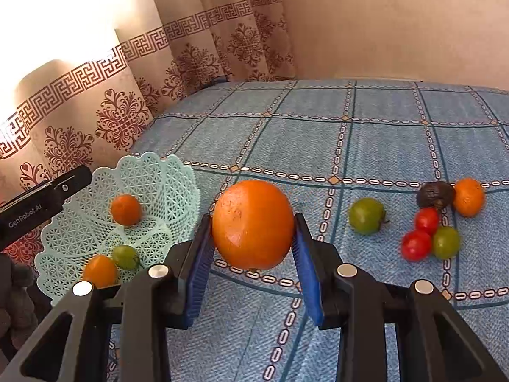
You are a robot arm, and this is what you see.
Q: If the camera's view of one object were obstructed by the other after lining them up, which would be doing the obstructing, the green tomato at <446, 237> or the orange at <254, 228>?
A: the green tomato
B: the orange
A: B
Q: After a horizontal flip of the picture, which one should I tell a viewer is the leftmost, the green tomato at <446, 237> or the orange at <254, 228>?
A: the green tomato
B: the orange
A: A
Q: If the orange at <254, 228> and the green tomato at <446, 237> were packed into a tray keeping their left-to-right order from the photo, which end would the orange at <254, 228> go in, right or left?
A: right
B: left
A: B
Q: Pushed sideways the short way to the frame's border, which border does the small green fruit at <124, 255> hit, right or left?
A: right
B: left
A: B
